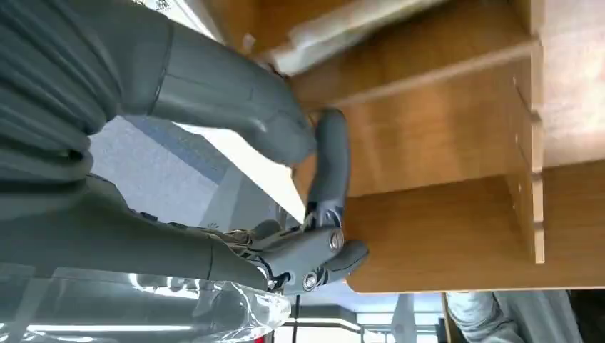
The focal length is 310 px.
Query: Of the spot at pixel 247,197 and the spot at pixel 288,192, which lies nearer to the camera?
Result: The spot at pixel 288,192, by the look of it.
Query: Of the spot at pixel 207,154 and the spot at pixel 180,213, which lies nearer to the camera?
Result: The spot at pixel 207,154, by the look of it.
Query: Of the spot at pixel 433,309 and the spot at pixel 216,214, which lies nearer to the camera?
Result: The spot at pixel 216,214, by the look of it.
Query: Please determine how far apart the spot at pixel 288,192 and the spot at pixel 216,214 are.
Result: It's about 0.93 metres.
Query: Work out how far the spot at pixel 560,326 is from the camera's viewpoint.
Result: Its depth is about 0.54 metres.
